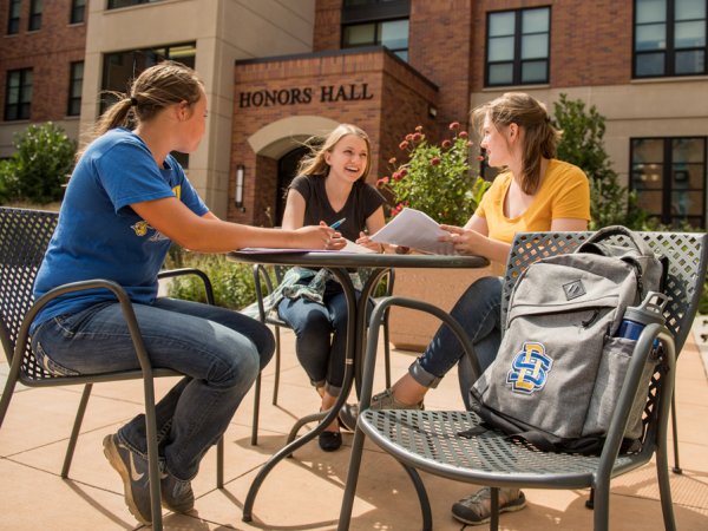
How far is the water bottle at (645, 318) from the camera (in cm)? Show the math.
Endpoints: (618, 332), (667, 300)
Physical size ≈ 13.3 cm
Size in pixels = √((667 - 618)² + (332 - 300)²) = 59 px
Focal length ≈ 630 px
Distance from the camera = focal length · physical size / size in pixels = 630 · 13.3 / 59 = 142.0 cm
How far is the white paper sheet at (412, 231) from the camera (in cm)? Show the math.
Endpoints: (370, 236), (455, 253)
Physical size ≈ 31.9 cm
Size in pixels = √((455 - 370)² + (253 - 236)²) = 87 px
Distance from the camera = focal length · physical size / size in pixels = 630 · 31.9 / 87 = 231.0 cm
